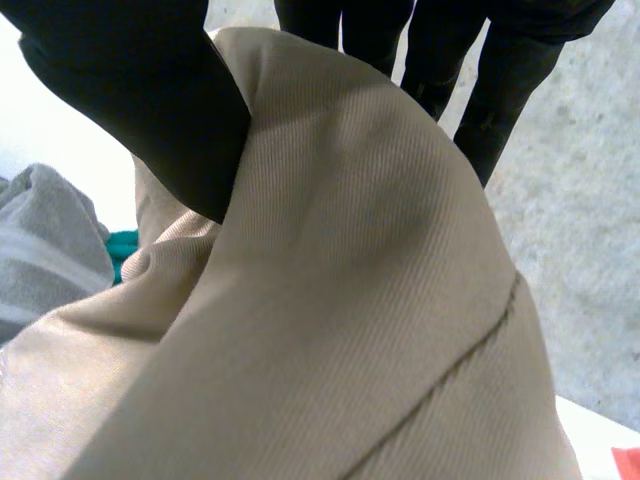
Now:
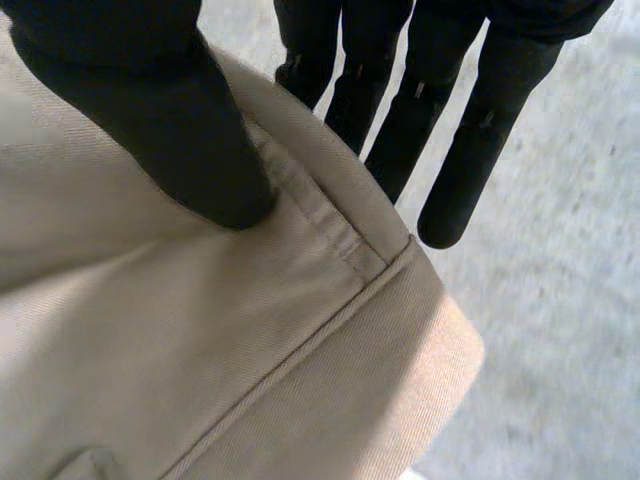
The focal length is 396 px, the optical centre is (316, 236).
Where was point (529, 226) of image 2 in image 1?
[622, 185]
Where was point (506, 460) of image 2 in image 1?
[636, 372]
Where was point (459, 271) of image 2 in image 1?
[564, 233]
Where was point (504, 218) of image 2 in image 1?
[597, 183]
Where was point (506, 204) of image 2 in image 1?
[597, 171]
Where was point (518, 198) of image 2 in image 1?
[607, 164]
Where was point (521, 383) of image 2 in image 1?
[639, 312]
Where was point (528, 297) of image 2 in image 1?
[632, 244]
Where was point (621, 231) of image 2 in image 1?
out of view
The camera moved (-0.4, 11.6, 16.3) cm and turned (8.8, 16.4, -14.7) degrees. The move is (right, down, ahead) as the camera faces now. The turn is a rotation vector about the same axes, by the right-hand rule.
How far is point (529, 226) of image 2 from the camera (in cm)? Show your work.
Match in image 1: (622, 185)
Lens distortion: small
With the camera's turn undone = (622, 185) rotated by (-8.8, -16.4, 14.7) degrees = (467, 303)
Disparity in y = 303 − 226 = 77 px
Pixels from centre = 303 − 236 = 67 px
Depth = (focal length × move down − pixels from centre × move ahead) / disparity = (396 × 11.6 − 67 × 16.3) / 77 = (4593.6 − 1092.1) / 77 = 3501.5 / 77 = 45.5 cm
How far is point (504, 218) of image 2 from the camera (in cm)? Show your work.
Match in image 1: (597, 183)
Lens distortion: small
With the camera's turn undone = (597, 183) rotated by (-8.8, -16.4, 14.7) degrees = (450, 297)
Disparity in y = 297 − 218 = 79 px
Pixels from centre = 297 − 236 = 61 px
Depth = (focal length × move down − pixels from centre × move ahead) / disparity = (396 × 11.6 − 61 × 16.3) / 79 = (4593.6 − 994.3) / 79 = 3599.3 / 79 = 45.6 cm
